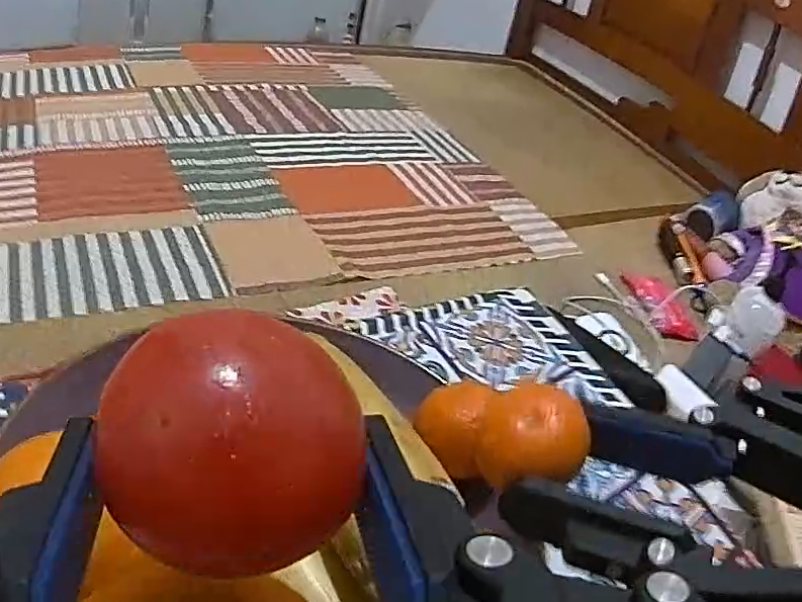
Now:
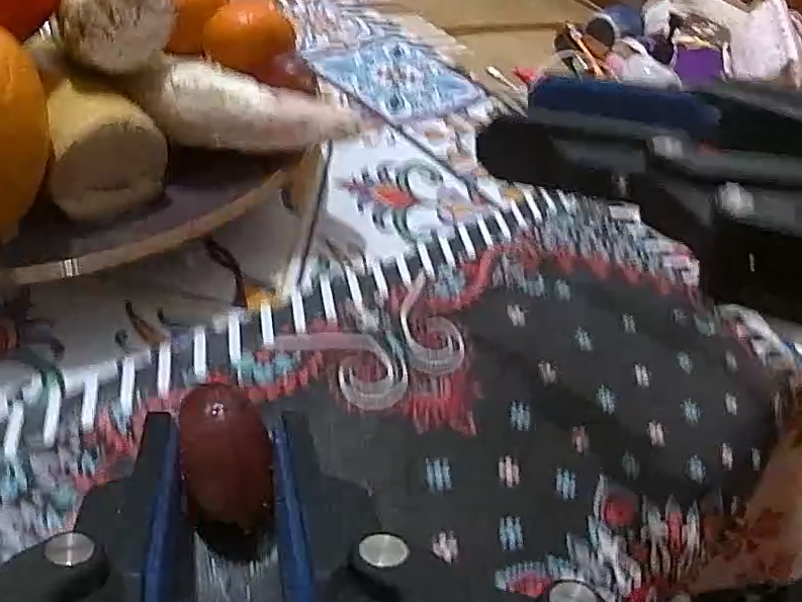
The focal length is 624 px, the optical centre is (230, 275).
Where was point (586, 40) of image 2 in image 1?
[687, 235]
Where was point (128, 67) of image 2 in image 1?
hidden
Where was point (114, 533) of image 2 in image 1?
on the gripper
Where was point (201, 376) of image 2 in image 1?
out of view
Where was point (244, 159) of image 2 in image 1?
out of view
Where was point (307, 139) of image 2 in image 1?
out of view
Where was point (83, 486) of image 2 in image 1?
out of view
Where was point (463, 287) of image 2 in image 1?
out of view
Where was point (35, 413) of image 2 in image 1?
out of view
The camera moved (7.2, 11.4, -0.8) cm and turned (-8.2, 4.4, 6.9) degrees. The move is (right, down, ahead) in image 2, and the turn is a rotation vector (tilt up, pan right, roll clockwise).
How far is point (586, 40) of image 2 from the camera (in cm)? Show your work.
Same point in image 1: (687, 235)
Lens distortion: too large to triangulate
Depth ≈ 81.8 cm
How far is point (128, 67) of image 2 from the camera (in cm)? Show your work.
Same point in image 1: hidden, so can't triangulate
Depth ≈ 16.6 cm
